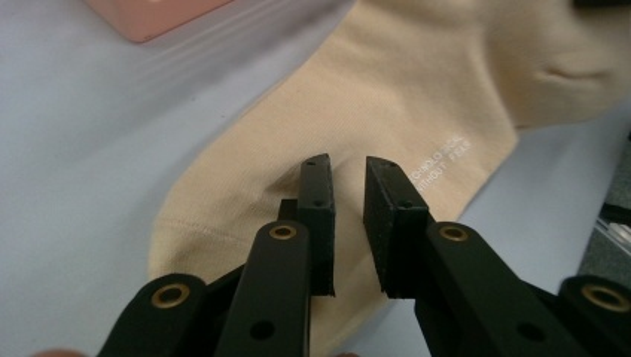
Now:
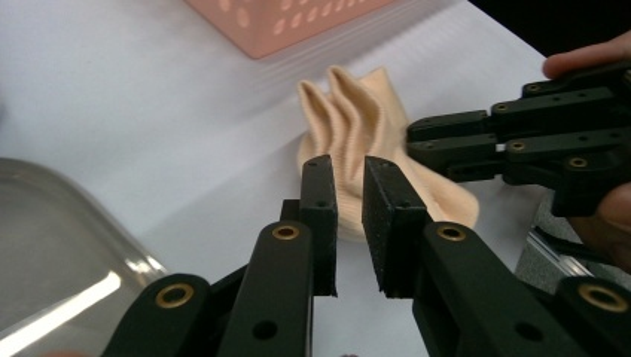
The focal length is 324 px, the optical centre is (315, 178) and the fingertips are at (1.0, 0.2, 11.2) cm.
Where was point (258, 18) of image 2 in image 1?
out of view
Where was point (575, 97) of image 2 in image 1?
out of view
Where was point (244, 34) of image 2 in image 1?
[108, 6]
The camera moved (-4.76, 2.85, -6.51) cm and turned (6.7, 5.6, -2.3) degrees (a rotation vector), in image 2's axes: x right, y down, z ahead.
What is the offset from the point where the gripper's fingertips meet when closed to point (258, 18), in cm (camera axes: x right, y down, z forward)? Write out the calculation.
Match in image 1: out of view, so can't triangulate
Estimated depth ≈ 17.3 cm
Right of the camera = (x - centre x) * depth / focal length = (258 - 315) * 17.3 / 324 = -3.0 cm
Down from the camera = (y - centre y) * depth / focal length = (18 - 178) * 17.3 / 324 = -8.5 cm
From the fingertips = (right, down, depth) - fingertips = (-3.0, -8.5, 17.3) - (1.0, 0.2, 11.2) = (-4.0, -8.7, 6.1) cm
Between the fingers? no
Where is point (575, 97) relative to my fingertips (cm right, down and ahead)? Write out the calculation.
Match in image 1: out of view, so can't triangulate
Estimated depth ≈ 15.4 cm
Right of the camera ≈ 12.5 cm
Down from the camera ≈ -3.9 cm
From the fingertips = (right, down, depth) - fingertips = (12.5, -3.9, 15.4) - (1.0, 0.2, 11.2) = (11.5, -4.1, 4.2) cm
Between the fingers? no
